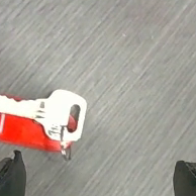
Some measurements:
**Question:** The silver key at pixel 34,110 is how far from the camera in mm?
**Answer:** ~192 mm

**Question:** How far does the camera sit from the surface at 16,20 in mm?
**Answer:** ~193 mm

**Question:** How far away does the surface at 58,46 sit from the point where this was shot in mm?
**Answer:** ~200 mm

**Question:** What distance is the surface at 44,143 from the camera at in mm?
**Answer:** ~195 mm

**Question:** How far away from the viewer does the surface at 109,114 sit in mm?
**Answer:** ~211 mm

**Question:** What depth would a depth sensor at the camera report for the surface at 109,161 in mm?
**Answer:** ~211 mm

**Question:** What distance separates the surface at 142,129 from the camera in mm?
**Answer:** ~218 mm

